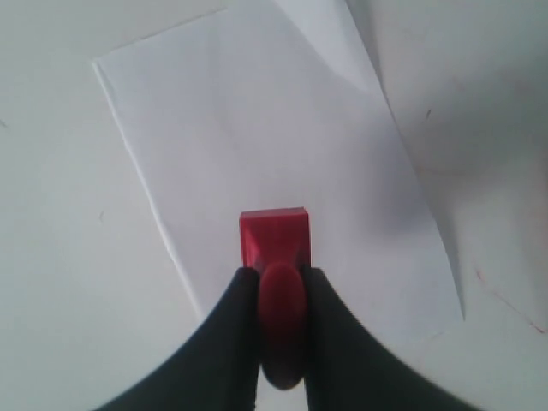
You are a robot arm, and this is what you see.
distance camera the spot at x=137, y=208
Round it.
approximately 0.17 m
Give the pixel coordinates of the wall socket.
not in the image
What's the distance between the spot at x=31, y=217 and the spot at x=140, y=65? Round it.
approximately 0.07 m
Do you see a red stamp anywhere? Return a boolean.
true
